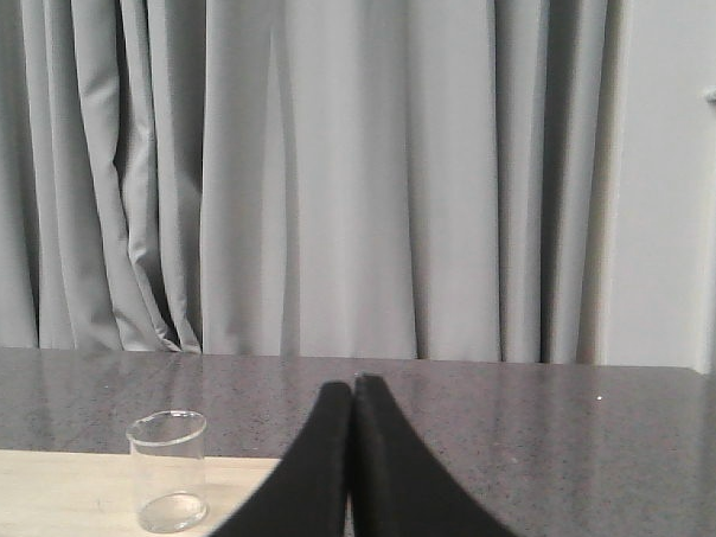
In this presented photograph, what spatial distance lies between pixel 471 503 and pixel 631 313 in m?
0.764

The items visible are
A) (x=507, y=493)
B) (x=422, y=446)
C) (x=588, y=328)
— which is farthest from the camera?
(x=588, y=328)

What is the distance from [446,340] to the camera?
2.588 ft

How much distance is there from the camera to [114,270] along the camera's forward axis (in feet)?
2.569

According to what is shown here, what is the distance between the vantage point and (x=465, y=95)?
72.9 centimetres

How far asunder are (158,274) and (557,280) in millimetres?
531

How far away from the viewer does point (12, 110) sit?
0.786 m

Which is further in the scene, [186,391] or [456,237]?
[456,237]

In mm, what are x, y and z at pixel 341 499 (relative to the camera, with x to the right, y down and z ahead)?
(-2, 30, 75)

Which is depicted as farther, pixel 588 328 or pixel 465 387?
pixel 588 328

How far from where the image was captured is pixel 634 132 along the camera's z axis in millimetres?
724

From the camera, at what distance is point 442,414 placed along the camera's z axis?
0.600m

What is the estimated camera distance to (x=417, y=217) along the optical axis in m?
0.782

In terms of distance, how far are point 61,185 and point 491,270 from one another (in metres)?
0.568

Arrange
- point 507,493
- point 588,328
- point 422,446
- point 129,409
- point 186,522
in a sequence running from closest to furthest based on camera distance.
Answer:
point 422,446, point 186,522, point 507,493, point 129,409, point 588,328

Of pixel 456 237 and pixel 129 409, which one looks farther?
pixel 456 237

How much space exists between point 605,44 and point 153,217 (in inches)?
24.25

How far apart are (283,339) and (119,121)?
0.360m

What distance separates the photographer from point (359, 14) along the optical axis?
709 millimetres

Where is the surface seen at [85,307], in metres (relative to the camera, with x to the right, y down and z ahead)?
(-0.369, 0.053, 0.793)

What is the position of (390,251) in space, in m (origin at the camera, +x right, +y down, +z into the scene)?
(0.043, -0.022, 0.764)

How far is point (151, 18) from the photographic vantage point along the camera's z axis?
72.4 centimetres

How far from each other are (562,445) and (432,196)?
36.2 centimetres
